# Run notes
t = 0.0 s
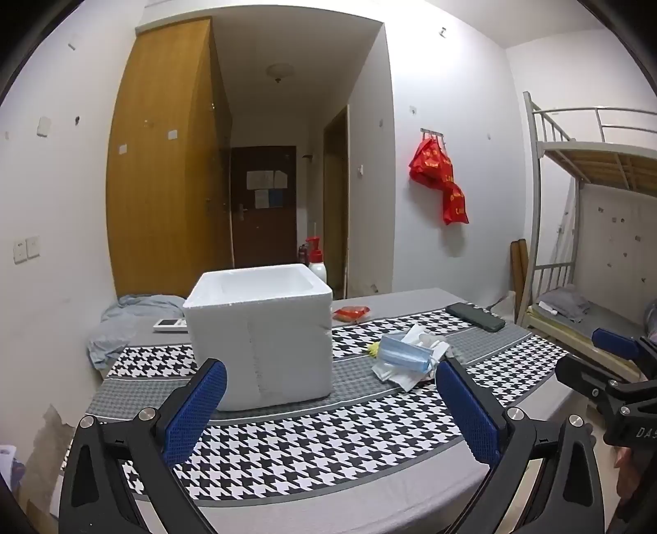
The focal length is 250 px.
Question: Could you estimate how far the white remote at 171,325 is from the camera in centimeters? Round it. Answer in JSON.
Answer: {"value_cm": 51}

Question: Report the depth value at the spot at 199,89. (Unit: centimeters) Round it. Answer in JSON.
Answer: {"value_cm": 114}

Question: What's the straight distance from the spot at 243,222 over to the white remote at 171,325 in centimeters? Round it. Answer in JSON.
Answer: {"value_cm": 348}

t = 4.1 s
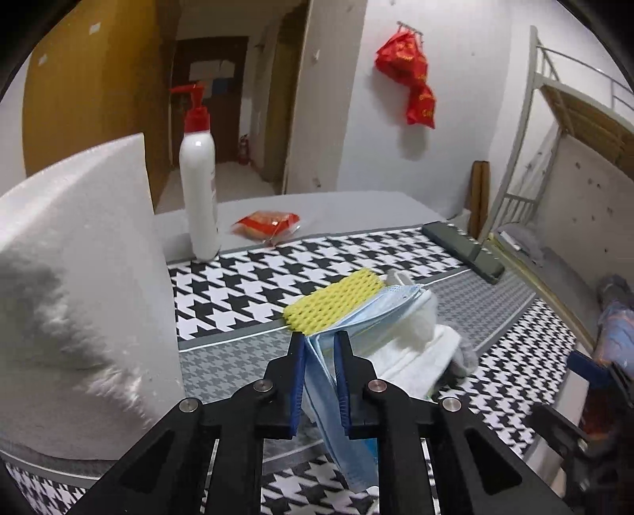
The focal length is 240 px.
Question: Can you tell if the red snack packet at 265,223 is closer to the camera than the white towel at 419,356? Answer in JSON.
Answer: {"value": false}

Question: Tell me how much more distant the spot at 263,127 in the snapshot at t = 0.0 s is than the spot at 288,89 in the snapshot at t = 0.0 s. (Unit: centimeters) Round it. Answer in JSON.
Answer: {"value_cm": 92}

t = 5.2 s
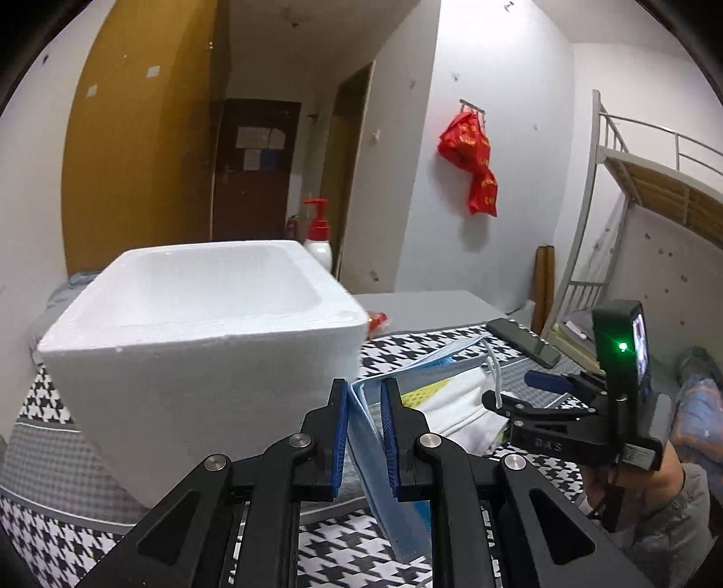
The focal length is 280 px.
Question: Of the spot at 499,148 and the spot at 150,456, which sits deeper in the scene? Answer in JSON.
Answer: {"value": "spot at 499,148"}

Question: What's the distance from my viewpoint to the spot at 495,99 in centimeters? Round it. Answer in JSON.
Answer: {"value_cm": 118}

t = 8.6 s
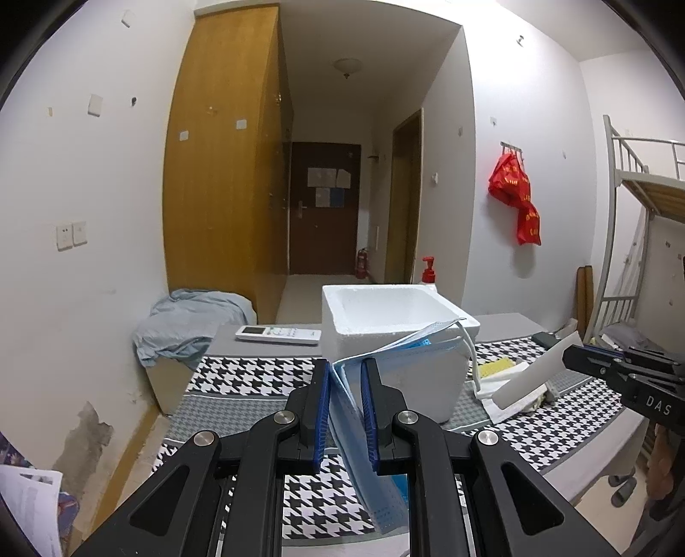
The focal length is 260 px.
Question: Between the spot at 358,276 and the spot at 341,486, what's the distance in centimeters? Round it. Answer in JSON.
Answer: {"value_cm": 375}

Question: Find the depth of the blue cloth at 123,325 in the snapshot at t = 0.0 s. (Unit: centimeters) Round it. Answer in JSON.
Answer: {"value_cm": 98}

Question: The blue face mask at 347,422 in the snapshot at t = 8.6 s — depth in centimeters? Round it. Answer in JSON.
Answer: {"value_cm": 11}

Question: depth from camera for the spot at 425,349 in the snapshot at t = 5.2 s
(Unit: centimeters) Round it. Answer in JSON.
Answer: {"value_cm": 42}

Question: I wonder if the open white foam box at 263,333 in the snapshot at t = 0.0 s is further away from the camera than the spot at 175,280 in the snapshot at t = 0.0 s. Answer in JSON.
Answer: {"value": false}

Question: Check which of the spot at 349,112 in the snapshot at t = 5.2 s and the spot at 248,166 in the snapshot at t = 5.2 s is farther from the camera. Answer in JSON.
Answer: {"value": "spot at 248,166 in the snapshot at t = 5.2 s"}

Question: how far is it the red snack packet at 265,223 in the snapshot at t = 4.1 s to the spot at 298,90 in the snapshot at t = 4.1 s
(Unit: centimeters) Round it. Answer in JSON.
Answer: {"value_cm": 180}

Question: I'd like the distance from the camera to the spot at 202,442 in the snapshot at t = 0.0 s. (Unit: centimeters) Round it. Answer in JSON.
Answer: {"value_cm": 24}

